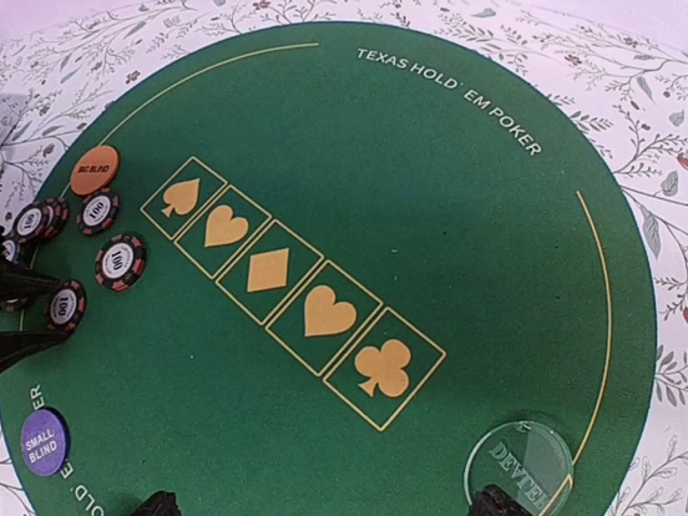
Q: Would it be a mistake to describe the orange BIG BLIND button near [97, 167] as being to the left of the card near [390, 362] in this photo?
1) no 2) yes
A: 1) no
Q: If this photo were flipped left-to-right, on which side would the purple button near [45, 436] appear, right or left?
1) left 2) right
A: 2) right
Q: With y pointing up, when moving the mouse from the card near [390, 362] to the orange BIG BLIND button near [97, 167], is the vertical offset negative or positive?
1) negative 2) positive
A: 2) positive
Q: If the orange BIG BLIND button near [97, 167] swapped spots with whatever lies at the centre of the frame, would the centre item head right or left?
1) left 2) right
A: 1) left
